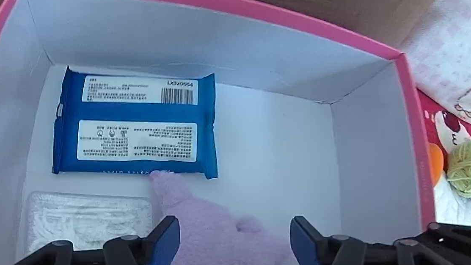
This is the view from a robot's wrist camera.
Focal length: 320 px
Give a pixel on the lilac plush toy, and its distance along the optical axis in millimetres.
195,223, 206 millimeters

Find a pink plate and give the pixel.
I don't see a pink plate.

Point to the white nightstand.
No white nightstand in view, so I can't say.

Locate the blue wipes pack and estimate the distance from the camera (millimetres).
136,125, 226 millimeters

